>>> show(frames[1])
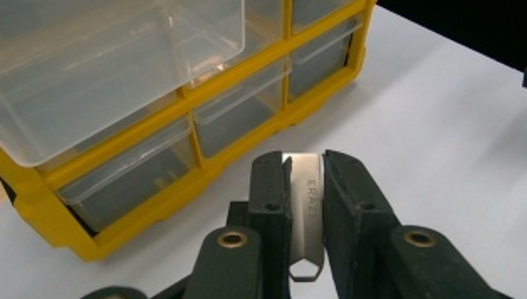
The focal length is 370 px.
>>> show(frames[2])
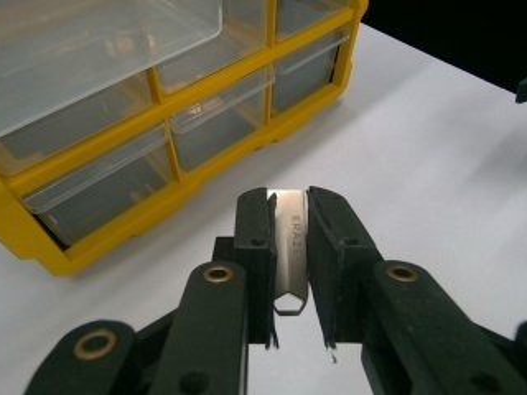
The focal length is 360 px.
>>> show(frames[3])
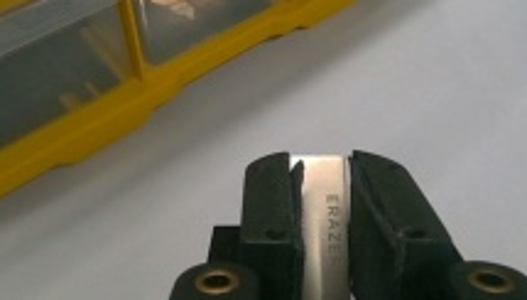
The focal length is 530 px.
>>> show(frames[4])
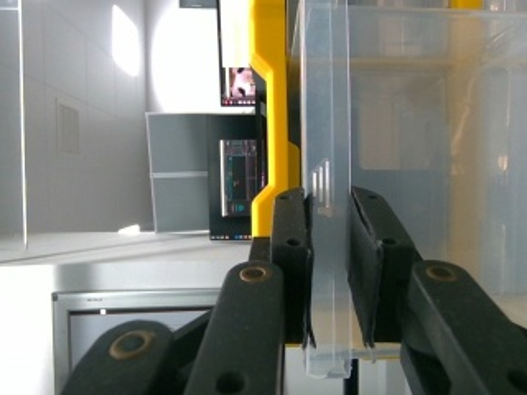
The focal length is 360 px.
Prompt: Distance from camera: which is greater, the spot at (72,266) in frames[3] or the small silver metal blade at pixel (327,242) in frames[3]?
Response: spot at (72,266) in frames[3]

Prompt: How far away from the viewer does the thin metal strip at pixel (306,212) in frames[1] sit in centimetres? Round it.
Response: 9

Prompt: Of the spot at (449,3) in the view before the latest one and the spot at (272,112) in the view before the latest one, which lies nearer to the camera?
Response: spot at (272,112) in the view before the latest one

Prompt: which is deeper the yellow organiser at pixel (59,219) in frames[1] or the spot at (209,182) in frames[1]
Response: spot at (209,182) in frames[1]

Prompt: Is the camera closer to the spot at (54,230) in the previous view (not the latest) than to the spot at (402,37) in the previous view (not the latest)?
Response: Yes

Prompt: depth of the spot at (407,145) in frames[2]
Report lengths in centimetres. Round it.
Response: 43

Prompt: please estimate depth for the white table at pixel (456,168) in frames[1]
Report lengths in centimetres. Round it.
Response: 40

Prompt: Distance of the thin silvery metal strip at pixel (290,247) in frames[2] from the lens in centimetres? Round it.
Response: 9

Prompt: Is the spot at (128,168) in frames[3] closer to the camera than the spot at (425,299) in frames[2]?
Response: No

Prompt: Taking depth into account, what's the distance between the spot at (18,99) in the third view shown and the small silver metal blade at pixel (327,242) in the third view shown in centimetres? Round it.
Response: 23

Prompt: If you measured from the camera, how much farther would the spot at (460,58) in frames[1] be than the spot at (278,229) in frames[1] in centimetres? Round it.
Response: 45

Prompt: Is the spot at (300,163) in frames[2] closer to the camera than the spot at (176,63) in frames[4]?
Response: Yes

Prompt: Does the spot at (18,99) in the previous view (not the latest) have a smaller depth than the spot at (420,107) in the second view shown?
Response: Yes

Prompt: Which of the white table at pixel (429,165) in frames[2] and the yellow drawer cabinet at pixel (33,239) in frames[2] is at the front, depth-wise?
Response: yellow drawer cabinet

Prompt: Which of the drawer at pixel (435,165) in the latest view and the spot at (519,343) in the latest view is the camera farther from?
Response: drawer at pixel (435,165) in the latest view

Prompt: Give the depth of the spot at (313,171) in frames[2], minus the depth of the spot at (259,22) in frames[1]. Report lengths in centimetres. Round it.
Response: 8

